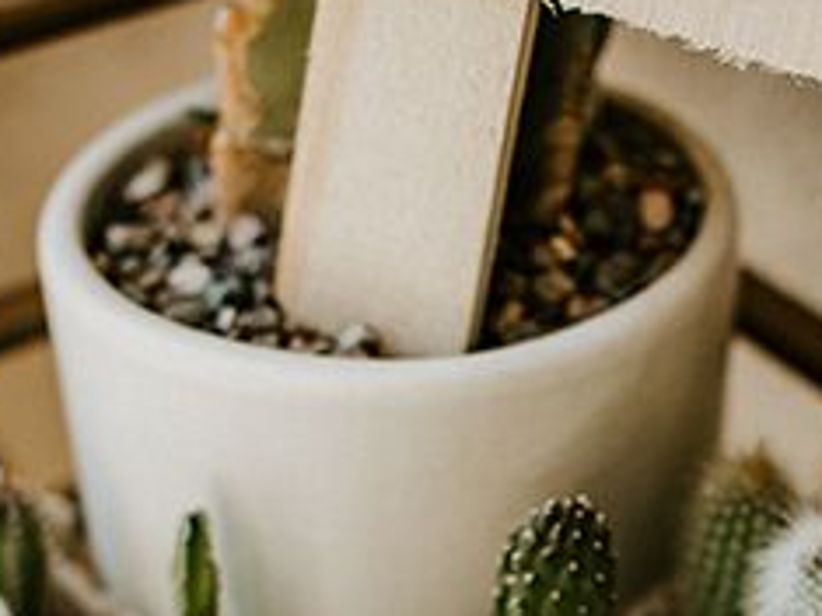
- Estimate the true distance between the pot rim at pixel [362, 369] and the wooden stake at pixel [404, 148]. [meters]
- 0.053 meters
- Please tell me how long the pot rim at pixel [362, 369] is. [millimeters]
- 152 millimeters
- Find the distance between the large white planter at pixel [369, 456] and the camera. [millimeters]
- 764 millimeters
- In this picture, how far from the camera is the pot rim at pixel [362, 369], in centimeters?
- 75.7 centimeters
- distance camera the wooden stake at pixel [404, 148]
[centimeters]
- 77.1 centimeters
